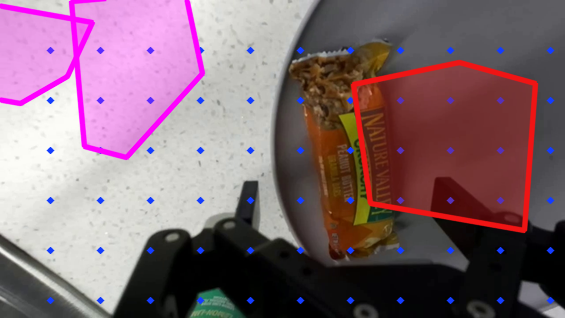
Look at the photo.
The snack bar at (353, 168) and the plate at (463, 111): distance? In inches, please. approximately 3.1 inches
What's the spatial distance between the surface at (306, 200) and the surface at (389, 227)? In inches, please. approximately 2.0 inches
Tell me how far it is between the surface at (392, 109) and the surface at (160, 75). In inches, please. approximately 5.3 inches
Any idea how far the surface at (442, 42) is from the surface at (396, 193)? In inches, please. approximately 3.7 inches
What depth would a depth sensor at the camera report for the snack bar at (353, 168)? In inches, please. approximately 6.8 inches
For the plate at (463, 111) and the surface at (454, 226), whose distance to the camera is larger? the plate at (463, 111)
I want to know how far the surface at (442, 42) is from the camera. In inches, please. approximately 7.0 inches
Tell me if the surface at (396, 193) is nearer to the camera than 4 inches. no
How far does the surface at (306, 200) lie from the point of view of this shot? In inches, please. approximately 7.8 inches
